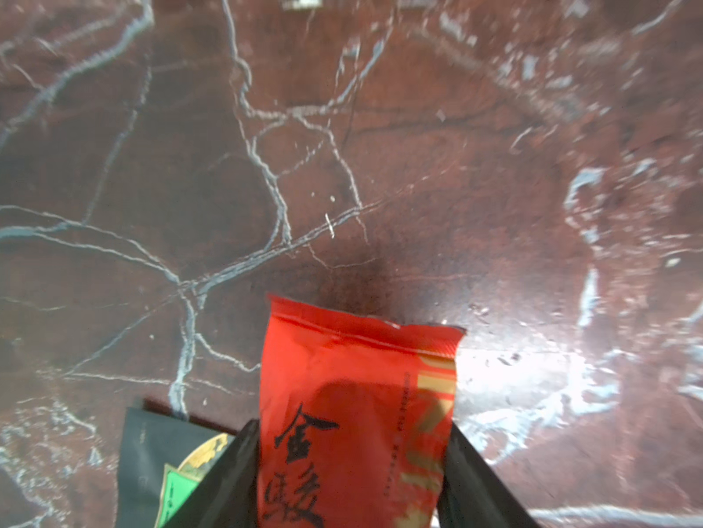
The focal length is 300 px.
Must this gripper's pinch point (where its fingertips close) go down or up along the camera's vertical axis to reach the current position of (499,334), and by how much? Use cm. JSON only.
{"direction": "up", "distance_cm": 2.4}

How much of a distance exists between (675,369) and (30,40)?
0.289 metres

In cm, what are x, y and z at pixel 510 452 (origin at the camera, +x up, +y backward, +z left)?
(-7.2, -12.2, -6.5)

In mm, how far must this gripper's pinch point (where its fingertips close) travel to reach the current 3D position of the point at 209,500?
44

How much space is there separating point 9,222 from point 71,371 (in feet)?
0.230

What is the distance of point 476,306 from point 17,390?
0.713 ft

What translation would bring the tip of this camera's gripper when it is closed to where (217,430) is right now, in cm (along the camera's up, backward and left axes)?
(-2.0, -3.8, 6.0)

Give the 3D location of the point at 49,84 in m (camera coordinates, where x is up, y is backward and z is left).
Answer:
(0.072, -0.124, 0.130)

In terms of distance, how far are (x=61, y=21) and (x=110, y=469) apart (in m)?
0.189

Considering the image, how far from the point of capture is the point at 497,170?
0.112 meters

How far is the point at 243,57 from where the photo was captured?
11.6 centimetres

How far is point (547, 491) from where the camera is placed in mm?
122

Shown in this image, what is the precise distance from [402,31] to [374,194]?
2.24 inches

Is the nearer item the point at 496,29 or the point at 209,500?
the point at 209,500

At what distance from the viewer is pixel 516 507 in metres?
0.062

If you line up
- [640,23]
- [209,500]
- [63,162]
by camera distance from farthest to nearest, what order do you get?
[63,162] → [640,23] → [209,500]

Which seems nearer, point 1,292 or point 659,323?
point 659,323

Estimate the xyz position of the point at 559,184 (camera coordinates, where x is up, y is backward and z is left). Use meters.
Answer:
(0.028, -0.111, -0.077)

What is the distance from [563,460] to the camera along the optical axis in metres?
0.120

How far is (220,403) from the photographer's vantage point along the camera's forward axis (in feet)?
0.432

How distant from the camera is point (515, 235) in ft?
0.373

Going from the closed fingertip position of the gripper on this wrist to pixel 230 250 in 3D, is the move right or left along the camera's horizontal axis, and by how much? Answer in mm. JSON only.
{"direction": "left", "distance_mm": 50}

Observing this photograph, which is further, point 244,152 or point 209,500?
point 244,152

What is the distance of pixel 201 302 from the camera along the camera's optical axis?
12.8cm

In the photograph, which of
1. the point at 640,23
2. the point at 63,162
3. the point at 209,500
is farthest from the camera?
the point at 63,162

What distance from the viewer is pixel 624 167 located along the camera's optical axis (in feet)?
0.355

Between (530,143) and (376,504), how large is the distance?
120 millimetres
